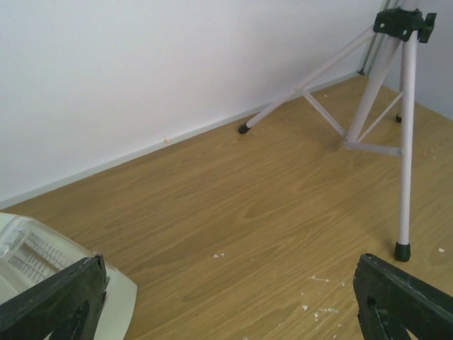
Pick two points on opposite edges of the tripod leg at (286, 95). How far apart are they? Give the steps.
True span ≈ 29.1 cm
Edge pixels: (239, 131), (373, 30)
Span in pixels = √((373 − 239)² + (131 − 30)²) = 168 px
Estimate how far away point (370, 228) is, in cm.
43.5
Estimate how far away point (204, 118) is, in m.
0.613
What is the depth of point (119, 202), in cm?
46.7
